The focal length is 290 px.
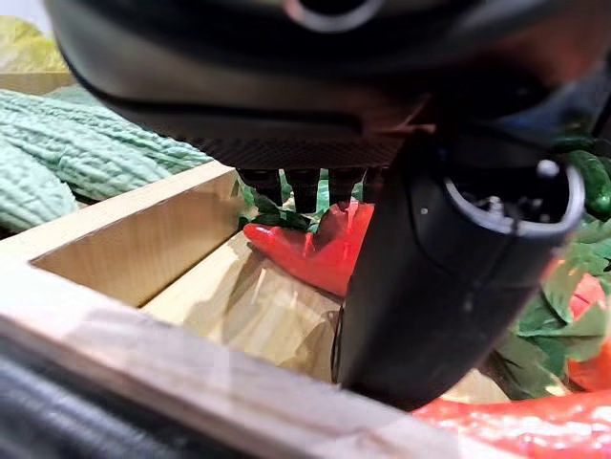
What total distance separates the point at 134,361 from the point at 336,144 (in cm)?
6.7

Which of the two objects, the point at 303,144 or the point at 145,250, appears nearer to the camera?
the point at 303,144

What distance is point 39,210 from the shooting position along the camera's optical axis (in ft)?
0.50

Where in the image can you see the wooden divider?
[143, 240]

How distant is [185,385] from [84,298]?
0.04m

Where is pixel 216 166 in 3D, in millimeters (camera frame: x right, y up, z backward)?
(-62, 44, -174)

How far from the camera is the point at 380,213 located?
0.200 feet

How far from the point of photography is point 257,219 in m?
0.19

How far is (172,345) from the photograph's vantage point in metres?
0.07

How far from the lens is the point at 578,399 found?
9.0 centimetres

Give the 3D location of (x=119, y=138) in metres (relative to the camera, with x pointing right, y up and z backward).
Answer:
(-0.155, 0.080, -0.225)

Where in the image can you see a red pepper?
(315,253)

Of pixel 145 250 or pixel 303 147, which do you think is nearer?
pixel 303 147

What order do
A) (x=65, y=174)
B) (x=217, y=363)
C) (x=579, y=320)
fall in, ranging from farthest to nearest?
(x=65, y=174) → (x=579, y=320) → (x=217, y=363)

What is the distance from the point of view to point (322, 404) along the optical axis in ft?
0.21

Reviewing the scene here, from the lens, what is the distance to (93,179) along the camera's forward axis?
187 millimetres

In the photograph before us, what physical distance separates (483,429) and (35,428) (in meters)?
0.11

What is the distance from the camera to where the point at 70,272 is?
0.323 ft
